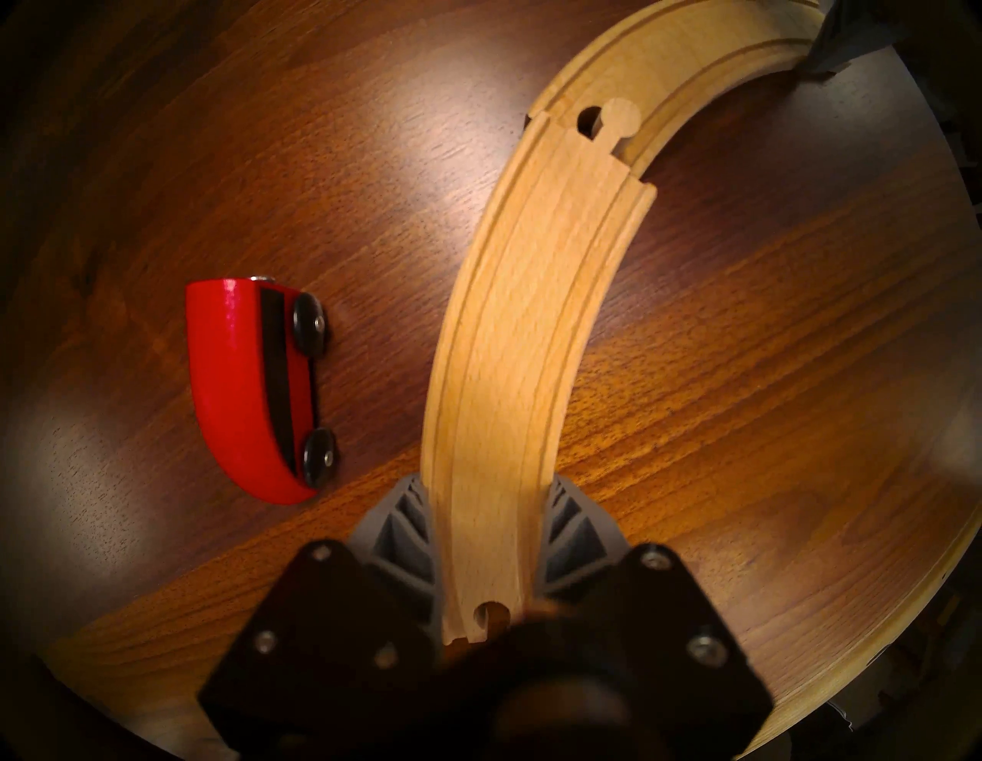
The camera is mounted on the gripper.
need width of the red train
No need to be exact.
4 cm

